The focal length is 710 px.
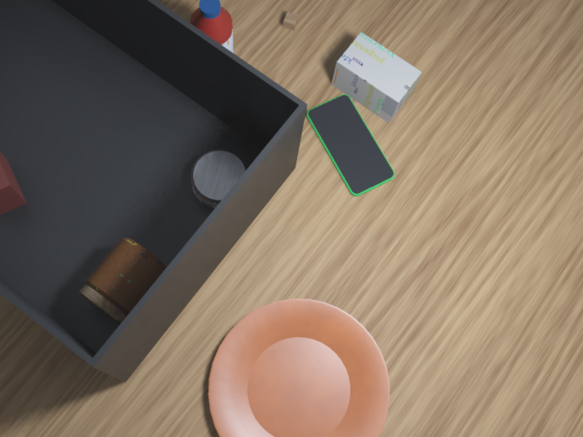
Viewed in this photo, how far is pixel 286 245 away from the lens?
1057 millimetres

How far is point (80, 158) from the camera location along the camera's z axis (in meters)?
1.074

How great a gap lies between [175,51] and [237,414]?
511 millimetres

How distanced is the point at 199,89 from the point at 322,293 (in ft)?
1.156

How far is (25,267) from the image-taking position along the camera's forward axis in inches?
40.16

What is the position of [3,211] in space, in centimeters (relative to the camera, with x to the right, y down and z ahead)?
(-41.8, -1.1, 103.4)

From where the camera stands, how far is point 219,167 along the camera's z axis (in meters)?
1.046

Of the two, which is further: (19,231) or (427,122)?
(427,122)

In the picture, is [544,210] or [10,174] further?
[544,210]

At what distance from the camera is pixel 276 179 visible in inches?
40.01

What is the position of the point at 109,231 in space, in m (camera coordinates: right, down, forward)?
(-0.266, 0.019, 1.044)

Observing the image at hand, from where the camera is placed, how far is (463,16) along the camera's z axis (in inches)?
47.00

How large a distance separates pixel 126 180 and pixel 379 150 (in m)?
0.390

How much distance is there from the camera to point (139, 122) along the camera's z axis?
3.599 ft

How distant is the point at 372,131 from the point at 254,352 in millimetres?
390

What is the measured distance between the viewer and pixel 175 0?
3.832 ft

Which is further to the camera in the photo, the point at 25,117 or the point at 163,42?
the point at 25,117
